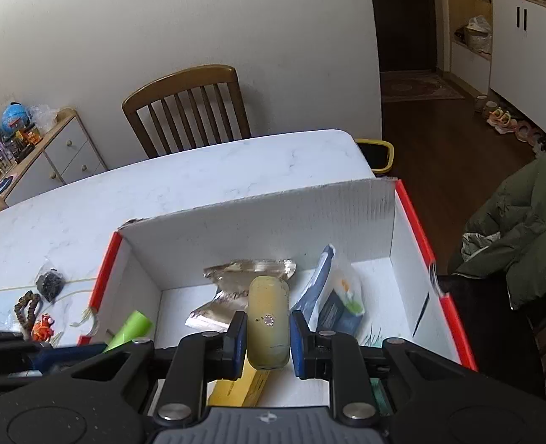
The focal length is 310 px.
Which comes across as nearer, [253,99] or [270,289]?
[270,289]

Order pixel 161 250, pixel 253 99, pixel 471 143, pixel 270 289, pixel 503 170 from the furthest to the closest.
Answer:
pixel 471 143 → pixel 503 170 → pixel 253 99 → pixel 161 250 → pixel 270 289

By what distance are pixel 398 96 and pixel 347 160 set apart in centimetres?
212.9

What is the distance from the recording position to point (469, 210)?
4.276ft

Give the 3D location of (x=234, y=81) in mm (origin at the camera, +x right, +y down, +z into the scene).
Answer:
(-130, -484, 1000)

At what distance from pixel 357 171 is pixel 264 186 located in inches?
5.52

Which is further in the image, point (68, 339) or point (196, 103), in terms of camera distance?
point (196, 103)

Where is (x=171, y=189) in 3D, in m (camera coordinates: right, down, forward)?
(-0.174, -0.057, 0.520)

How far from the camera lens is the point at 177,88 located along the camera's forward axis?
3.407 feet

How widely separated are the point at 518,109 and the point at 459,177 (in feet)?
2.897

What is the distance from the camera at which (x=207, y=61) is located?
3.542ft

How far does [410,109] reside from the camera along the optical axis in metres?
2.048

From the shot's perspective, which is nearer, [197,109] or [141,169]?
[141,169]

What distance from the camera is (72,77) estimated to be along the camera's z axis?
103.2 centimetres

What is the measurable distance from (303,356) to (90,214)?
0.570m

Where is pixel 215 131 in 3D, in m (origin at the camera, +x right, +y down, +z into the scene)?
(-0.221, -0.352, 1.171)

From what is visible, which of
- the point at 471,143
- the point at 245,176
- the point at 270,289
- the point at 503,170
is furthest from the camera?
the point at 471,143

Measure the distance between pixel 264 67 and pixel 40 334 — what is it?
112.2 cm

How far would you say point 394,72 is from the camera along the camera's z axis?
8.325 ft

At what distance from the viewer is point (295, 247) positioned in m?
0.319

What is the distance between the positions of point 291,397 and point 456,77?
117.08 inches

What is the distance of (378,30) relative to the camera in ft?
7.367

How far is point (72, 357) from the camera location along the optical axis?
15.5 cm
